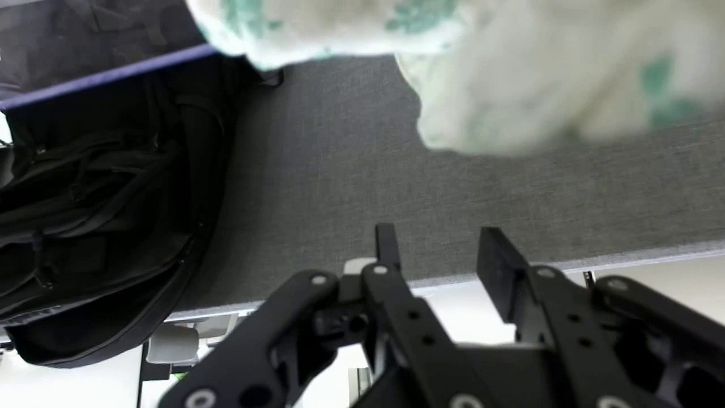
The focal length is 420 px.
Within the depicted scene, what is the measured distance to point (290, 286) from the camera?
0.12 m

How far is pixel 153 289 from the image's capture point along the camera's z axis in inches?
18.20

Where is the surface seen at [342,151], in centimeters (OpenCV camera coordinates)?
(-2.8, -7.1, 53.2)

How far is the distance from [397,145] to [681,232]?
290mm

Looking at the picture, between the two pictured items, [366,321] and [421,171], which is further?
[421,171]

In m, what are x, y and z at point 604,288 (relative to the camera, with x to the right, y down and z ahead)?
(0.068, 0.024, 0.119)

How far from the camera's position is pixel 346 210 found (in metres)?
0.51

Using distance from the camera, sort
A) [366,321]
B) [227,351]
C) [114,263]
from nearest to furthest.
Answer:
[227,351], [366,321], [114,263]

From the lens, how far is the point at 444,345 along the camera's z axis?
87mm

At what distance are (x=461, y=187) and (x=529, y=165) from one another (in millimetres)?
71

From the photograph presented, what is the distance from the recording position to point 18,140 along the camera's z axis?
59.8 cm

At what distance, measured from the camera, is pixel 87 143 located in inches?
20.57

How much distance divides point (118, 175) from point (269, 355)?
0.47m

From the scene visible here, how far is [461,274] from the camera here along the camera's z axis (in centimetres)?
43.0

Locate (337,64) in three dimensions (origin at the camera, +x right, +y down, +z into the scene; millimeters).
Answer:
(-38, -199, 582)

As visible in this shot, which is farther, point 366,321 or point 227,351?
point 366,321

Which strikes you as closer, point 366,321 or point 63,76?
point 366,321

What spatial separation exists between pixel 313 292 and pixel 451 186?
365 mm

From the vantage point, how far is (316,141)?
55.4 centimetres

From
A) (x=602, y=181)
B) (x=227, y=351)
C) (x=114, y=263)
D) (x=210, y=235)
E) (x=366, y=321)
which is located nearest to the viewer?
(x=227, y=351)

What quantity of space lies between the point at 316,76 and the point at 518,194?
1.071ft

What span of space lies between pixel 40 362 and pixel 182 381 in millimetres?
506

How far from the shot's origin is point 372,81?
544 millimetres
